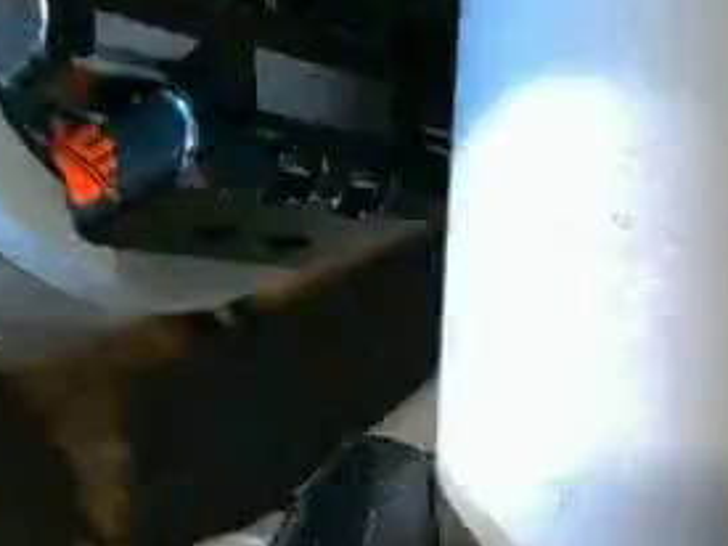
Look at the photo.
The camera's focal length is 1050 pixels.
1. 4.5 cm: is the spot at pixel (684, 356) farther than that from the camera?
Yep.
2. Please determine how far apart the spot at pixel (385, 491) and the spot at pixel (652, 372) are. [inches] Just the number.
1
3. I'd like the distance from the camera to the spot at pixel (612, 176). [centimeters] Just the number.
9
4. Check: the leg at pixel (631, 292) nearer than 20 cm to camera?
Yep.
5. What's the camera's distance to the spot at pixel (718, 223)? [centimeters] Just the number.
9
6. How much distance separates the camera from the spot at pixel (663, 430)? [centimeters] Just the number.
8
